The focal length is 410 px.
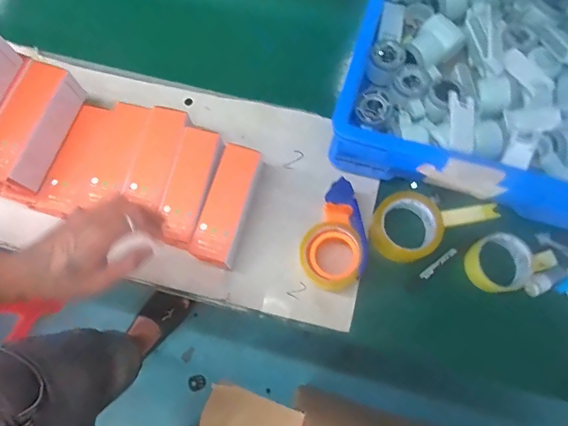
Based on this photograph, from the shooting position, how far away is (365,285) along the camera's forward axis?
3.422 feet

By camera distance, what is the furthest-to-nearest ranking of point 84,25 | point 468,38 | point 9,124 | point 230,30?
point 230,30
point 84,25
point 468,38
point 9,124

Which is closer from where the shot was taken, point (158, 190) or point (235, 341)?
point (158, 190)

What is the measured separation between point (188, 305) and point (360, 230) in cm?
87.6

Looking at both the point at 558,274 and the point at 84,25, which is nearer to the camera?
the point at 558,274

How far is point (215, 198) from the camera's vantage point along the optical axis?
0.607 metres

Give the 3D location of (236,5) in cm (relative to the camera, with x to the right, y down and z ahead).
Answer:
(-10.9, -47.6, 95.1)

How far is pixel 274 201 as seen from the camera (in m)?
0.671

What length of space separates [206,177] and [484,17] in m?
0.546

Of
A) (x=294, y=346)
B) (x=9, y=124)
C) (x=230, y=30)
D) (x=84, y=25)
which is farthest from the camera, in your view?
(x=294, y=346)

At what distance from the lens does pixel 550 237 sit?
0.639 metres

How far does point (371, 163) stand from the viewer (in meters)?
0.647

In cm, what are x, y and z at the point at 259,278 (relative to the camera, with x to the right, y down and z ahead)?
(-3.8, 10.1, 63.8)

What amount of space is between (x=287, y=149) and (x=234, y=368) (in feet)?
2.877

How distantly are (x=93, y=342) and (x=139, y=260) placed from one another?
33.6 cm

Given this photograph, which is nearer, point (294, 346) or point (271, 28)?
point (271, 28)

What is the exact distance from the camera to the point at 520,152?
0.630 metres

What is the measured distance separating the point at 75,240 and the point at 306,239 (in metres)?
0.309

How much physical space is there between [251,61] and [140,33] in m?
0.271

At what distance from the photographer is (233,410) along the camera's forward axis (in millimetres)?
710

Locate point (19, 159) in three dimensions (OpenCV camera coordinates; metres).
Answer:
(-0.361, -0.073, 0.566)

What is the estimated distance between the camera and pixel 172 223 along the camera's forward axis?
59.8cm

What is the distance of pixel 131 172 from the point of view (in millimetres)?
624
